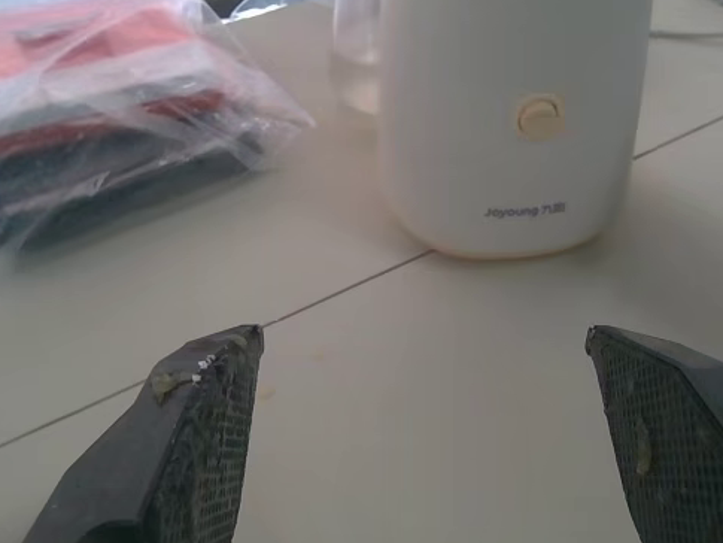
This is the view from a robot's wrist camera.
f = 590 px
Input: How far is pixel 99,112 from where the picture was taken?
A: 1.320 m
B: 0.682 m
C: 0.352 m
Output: C
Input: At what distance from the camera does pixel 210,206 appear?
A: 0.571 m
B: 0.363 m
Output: B
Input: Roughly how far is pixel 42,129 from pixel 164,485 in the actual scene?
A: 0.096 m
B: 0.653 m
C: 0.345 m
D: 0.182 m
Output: C
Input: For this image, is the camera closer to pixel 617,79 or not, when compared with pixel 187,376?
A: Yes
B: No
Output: B
